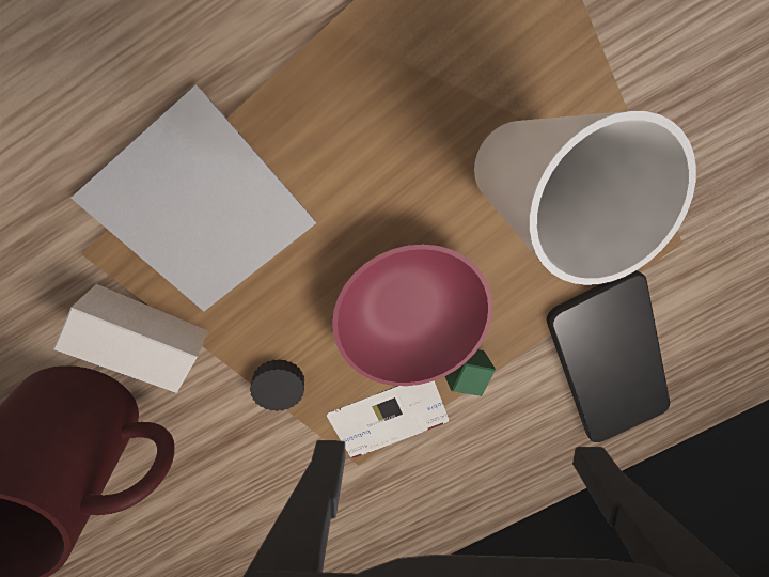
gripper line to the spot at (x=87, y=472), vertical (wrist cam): down 0.07 metres
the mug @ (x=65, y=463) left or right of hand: left
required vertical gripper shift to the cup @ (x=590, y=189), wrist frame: up 0.08 metres
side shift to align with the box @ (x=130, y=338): left 0.17 metres
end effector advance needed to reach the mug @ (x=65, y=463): 0.07 metres
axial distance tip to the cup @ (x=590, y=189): 0.12 metres
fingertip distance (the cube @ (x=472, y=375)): 0.16 metres
